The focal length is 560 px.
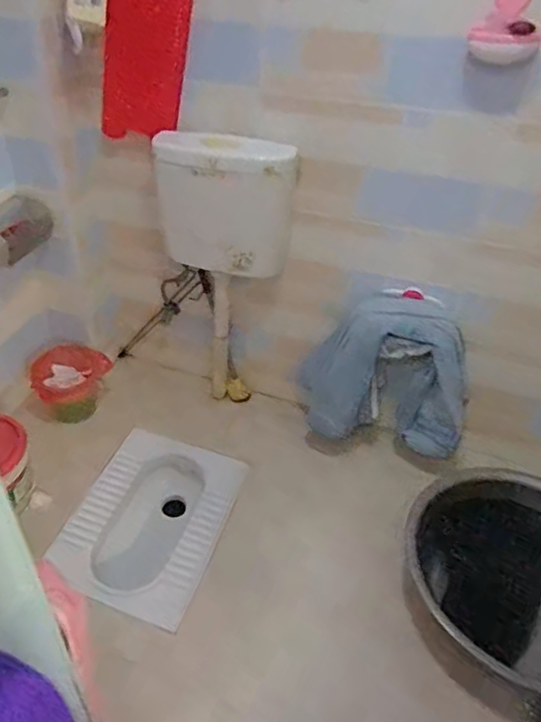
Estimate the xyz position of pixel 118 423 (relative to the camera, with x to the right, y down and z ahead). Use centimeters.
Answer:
(-53.3, 21.8, 192.3)

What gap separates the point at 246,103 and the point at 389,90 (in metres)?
0.35

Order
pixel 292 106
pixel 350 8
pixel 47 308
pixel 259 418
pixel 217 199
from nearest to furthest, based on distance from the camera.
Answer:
pixel 350 8, pixel 292 106, pixel 217 199, pixel 47 308, pixel 259 418

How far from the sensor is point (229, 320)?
1849 millimetres

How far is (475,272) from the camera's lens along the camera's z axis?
1627 millimetres

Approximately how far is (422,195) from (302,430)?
816 mm

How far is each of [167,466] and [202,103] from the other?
1111 mm

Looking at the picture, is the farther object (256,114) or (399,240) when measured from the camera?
(399,240)

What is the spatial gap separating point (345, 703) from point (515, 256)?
1240mm

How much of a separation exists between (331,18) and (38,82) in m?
0.76

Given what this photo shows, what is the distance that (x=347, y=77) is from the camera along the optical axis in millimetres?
1365

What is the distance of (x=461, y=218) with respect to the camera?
5.103 ft

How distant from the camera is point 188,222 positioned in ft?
5.31

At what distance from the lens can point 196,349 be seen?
6.289 ft

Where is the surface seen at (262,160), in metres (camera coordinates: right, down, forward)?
(-0.023, -0.541, 1.487)

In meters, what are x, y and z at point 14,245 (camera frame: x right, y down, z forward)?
(-0.738, -0.333, 1.542)

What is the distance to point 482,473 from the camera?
5.208 feet

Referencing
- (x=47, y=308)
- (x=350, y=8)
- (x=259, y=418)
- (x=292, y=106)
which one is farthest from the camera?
(x=259, y=418)

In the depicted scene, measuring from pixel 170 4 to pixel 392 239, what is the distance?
0.84 m

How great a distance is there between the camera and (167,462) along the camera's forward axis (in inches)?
72.21

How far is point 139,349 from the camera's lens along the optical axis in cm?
190.3

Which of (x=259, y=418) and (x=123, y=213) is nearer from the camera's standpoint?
(x=123, y=213)

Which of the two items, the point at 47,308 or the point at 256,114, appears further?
the point at 47,308
